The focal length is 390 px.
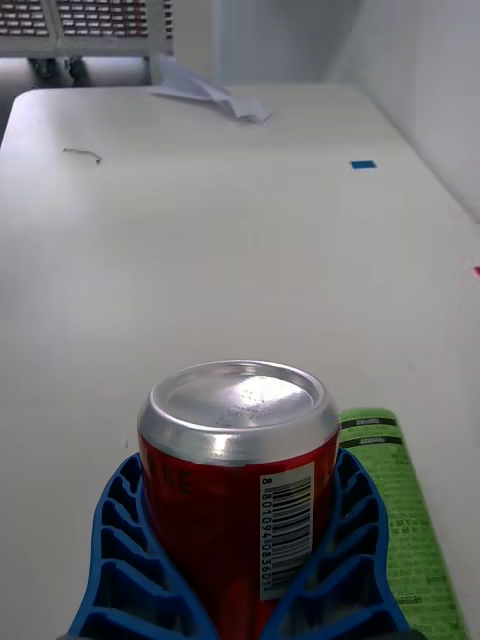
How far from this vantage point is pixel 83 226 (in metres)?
0.445

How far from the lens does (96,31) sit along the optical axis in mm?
2753

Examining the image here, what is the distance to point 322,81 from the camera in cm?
87.1

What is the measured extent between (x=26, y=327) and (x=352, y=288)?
1.055 ft

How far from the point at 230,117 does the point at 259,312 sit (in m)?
0.388

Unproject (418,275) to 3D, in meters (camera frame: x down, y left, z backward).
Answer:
(-0.050, -0.196, -0.426)

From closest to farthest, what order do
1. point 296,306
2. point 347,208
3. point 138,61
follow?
point 296,306 → point 347,208 → point 138,61

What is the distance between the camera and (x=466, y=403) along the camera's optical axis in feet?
1.100

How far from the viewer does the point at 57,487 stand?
28.1 centimetres

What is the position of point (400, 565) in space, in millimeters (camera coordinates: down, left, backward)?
(133, -88, -211)

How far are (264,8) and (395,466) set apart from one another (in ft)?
4.493

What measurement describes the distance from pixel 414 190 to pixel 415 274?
6.42 inches

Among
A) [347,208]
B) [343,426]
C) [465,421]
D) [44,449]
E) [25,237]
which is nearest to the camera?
[343,426]

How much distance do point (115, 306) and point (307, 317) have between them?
18.7 cm

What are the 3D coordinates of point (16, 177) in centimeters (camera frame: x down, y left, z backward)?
(-18.3, 28.3, -49.5)

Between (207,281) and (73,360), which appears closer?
(73,360)

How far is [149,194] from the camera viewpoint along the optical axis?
0.486m

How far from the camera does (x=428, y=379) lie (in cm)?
34.9

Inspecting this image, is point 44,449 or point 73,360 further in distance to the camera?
point 73,360

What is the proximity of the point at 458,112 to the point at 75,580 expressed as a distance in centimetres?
65.9

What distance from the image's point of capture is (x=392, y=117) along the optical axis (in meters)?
0.651

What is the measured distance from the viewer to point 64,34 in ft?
8.921

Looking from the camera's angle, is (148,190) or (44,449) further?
(148,190)
